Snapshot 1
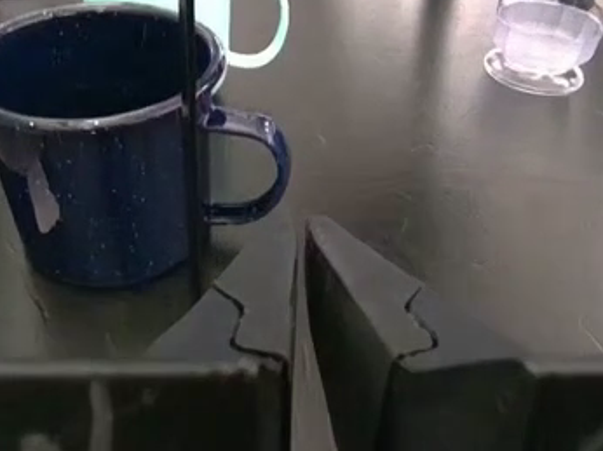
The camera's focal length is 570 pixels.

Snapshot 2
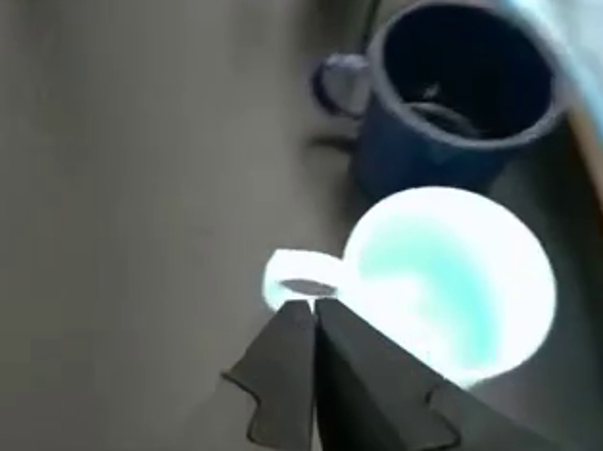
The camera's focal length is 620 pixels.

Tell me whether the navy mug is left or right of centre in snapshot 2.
right
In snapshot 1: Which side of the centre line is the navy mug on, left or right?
left
